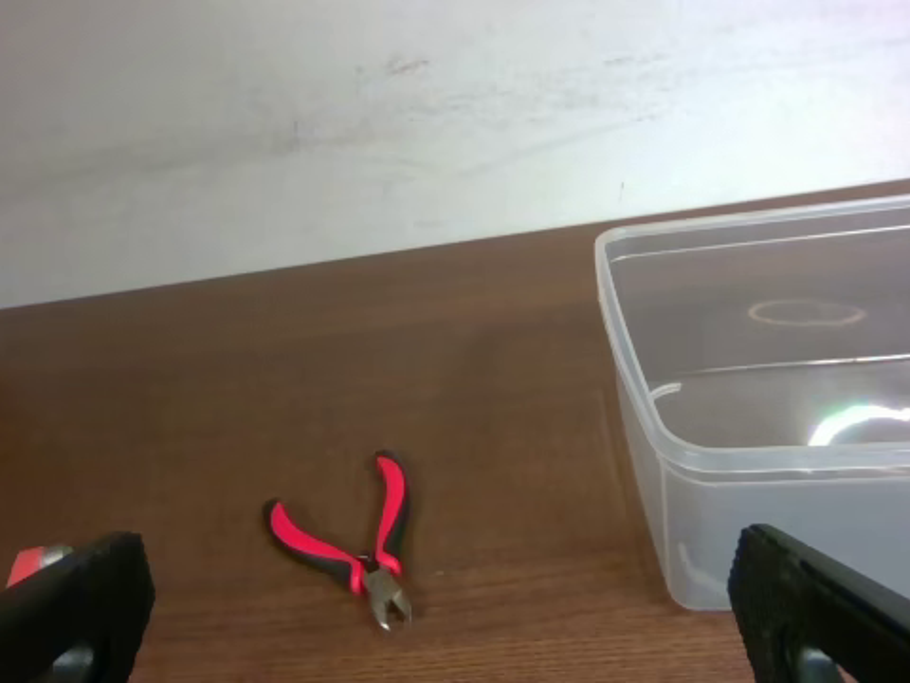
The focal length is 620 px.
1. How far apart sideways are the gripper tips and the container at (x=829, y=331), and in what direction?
About 22.7 centimetres to the right.
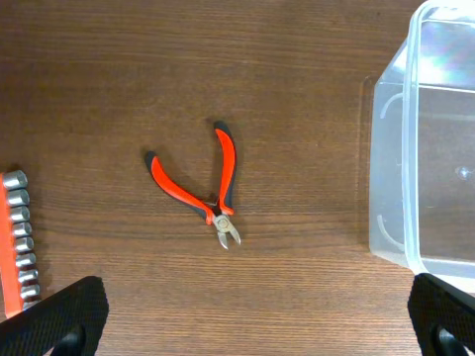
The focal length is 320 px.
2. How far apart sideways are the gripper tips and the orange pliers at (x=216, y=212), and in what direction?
About 3.8 centimetres to the left.
